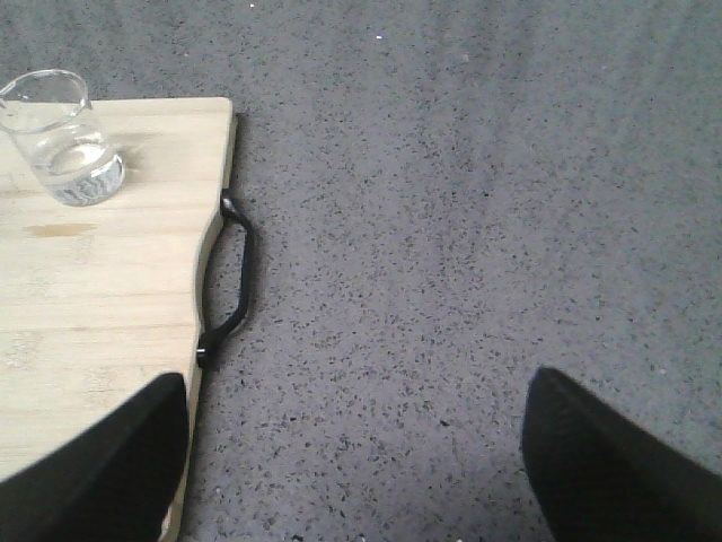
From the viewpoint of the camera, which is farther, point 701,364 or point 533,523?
point 701,364

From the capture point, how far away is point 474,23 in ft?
1.52

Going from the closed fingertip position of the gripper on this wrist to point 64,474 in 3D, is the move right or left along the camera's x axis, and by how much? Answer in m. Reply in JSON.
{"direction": "left", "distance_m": 0.042}

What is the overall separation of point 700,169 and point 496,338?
0.632 feet

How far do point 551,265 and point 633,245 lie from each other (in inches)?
2.09

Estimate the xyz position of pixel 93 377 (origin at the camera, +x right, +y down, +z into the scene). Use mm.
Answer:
(-129, 56, 264)

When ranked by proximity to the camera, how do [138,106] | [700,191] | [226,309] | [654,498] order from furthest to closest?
[138,106] > [700,191] > [226,309] > [654,498]

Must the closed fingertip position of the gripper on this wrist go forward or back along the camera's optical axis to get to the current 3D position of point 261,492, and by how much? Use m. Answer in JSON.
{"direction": "forward", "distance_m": 0.134}

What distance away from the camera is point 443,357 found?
28.9 cm

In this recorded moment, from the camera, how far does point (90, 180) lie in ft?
1.03

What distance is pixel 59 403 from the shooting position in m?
0.26

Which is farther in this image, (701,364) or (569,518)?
(701,364)

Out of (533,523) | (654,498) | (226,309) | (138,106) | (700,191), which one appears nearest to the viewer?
(654,498)

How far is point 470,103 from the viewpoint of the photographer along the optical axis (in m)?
0.41

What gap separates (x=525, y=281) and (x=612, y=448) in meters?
0.24

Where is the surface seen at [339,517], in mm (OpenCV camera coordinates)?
(-11, 114, 245)

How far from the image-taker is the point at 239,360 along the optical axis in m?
0.29

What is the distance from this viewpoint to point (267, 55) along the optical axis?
0.44 meters

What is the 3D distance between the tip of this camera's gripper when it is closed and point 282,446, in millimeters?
161

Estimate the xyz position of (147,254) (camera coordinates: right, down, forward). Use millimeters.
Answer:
(-120, -2, 306)

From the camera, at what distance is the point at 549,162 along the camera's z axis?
370mm

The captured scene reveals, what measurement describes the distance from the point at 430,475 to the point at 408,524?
23mm

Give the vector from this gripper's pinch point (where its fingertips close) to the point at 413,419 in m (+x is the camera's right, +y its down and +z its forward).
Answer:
(0.023, 0.047, 0.153)

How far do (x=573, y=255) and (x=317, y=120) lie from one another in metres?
0.20

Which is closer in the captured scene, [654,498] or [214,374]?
[654,498]

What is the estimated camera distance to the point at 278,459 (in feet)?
0.85

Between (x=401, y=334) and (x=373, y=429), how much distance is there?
5.3 cm
